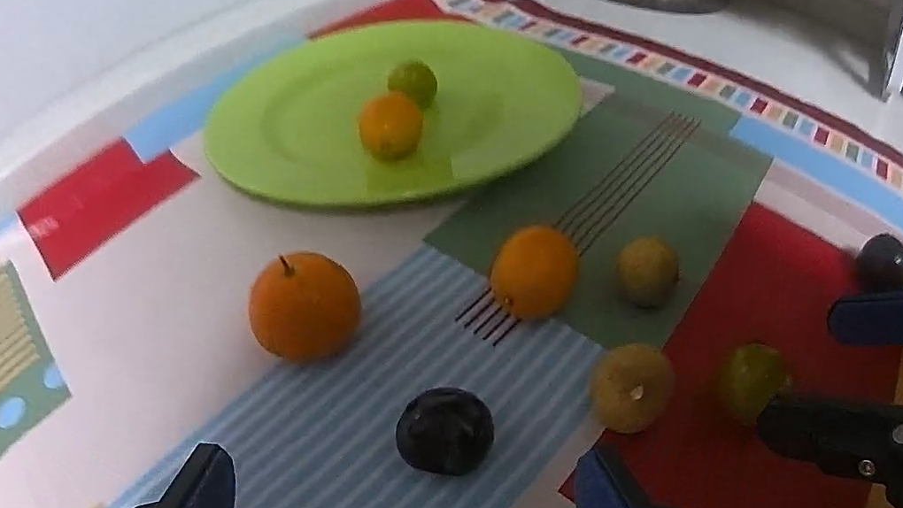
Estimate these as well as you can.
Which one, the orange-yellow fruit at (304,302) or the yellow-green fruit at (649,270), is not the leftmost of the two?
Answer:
the yellow-green fruit
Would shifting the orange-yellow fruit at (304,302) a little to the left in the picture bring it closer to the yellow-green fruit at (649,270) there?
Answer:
no
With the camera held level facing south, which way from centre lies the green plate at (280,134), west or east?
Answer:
east
